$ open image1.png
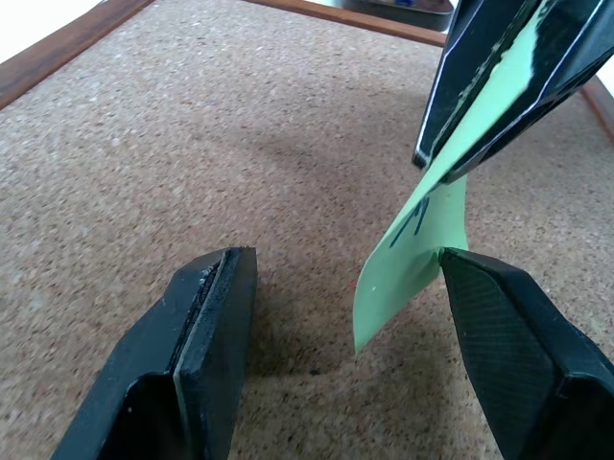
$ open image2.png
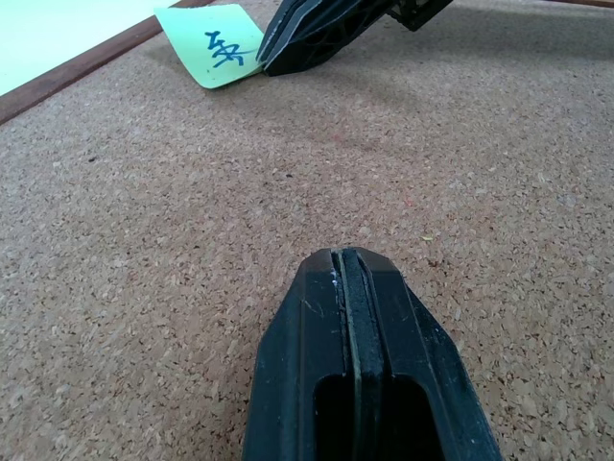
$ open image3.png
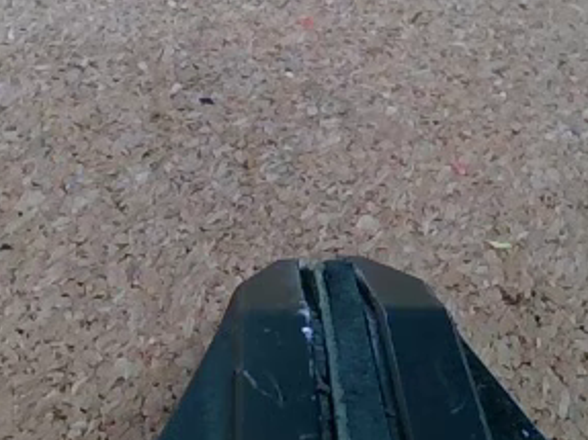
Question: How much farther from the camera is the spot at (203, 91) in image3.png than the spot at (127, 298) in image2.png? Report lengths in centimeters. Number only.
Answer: 3.3

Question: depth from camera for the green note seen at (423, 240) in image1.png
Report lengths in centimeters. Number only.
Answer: 10.1

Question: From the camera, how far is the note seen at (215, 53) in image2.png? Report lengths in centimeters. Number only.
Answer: 19.7

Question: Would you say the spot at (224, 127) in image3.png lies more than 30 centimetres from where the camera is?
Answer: no

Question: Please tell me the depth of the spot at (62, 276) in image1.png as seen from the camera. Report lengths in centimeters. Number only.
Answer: 10.0

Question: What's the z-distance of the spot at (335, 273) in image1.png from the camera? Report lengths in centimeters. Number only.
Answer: 11.4

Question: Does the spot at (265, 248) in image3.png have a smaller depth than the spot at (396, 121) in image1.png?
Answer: yes

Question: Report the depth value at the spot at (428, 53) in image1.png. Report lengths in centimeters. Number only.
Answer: 23.4

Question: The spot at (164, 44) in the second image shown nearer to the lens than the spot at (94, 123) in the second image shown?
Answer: no

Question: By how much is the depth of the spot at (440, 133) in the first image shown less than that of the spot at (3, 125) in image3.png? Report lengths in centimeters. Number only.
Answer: 6.4

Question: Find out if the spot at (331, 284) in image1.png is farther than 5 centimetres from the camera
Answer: yes

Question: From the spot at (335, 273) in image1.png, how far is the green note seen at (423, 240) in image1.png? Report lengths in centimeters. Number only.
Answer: 2.8

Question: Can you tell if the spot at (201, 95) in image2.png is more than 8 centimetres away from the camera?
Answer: yes

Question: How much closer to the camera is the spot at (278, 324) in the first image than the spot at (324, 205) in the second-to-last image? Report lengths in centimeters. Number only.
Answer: 2.7

